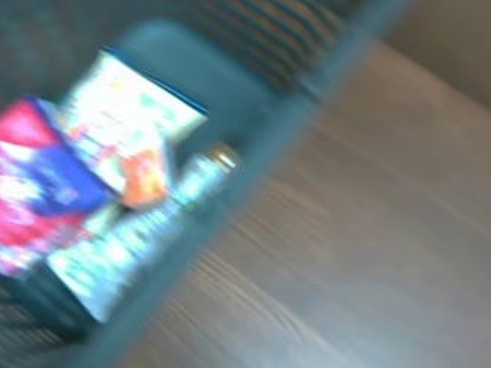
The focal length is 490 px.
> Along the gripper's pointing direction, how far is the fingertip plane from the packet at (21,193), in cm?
31.8 cm.
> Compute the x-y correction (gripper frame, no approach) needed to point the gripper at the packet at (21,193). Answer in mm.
Left: 195 mm and down: 141 mm.
